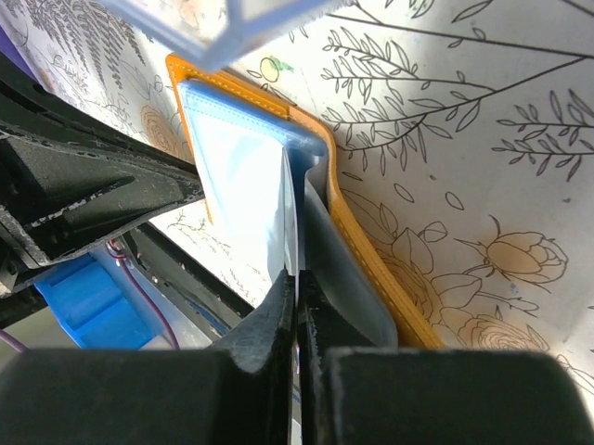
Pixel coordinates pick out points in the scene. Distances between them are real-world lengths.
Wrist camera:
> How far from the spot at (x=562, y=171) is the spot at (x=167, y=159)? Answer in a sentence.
The distance separating the spot at (x=167, y=159) and the spot at (x=562, y=171) is roughly 162mm.
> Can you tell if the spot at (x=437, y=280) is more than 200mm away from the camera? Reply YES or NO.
NO
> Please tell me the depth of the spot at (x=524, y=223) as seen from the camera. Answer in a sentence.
The distance from the camera to the spot at (x=524, y=223) comes out to 95mm.
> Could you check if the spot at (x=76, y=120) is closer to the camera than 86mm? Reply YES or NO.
NO
